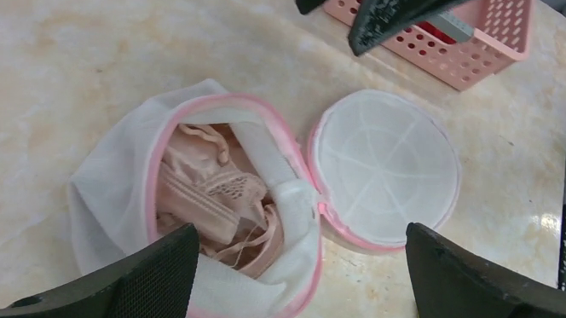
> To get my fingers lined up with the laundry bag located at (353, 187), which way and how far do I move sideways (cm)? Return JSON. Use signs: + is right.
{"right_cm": 4.8}
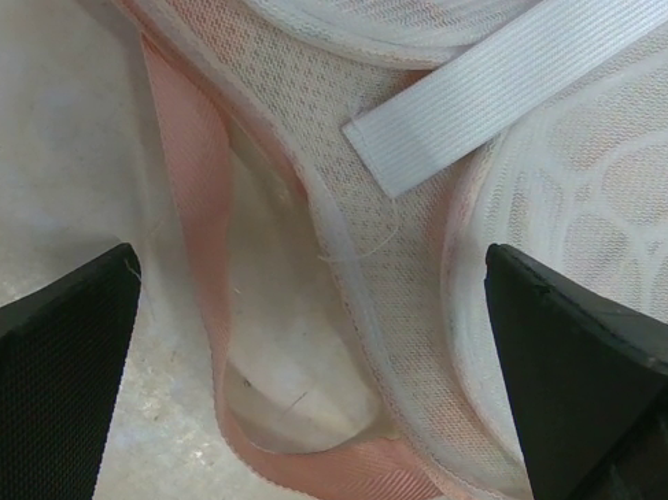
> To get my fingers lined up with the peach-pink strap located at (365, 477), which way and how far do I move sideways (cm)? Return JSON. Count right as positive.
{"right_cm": 1.6}
